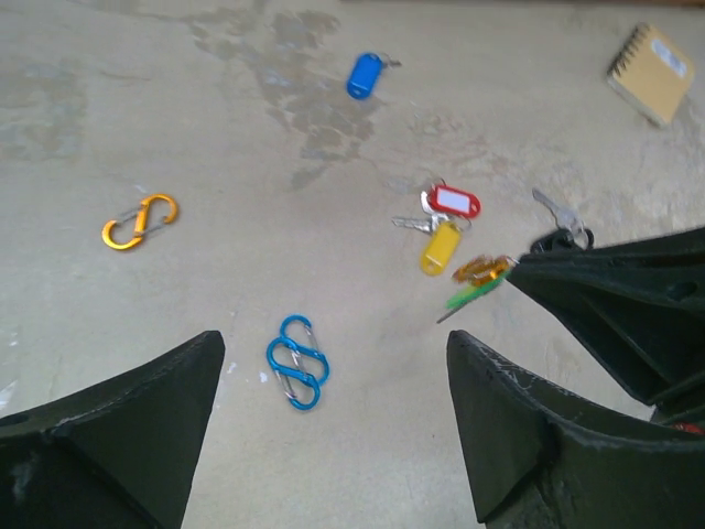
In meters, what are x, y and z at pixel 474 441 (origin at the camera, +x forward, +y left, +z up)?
(0.114, -0.031, -0.046)

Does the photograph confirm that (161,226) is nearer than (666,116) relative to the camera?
Yes

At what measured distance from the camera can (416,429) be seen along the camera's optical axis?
1.012ft

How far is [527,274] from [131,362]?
241 mm

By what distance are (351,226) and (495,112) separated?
0.19 meters

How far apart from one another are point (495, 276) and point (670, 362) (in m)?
0.08

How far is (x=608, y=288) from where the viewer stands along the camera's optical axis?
0.540 ft

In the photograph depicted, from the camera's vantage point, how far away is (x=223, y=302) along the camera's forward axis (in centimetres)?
29.5

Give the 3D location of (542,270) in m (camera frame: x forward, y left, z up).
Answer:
(0.193, -0.083, -0.001)

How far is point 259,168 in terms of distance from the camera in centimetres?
32.6

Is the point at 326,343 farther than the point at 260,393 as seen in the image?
Yes

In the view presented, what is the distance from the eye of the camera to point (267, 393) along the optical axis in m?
0.29

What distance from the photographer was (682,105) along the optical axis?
474 mm

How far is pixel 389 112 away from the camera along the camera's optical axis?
1.214ft

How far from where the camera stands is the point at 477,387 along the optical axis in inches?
4.38

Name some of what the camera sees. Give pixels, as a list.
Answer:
- keyring (441, 249)

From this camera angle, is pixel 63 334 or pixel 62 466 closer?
pixel 62 466

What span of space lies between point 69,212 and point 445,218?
0.28m
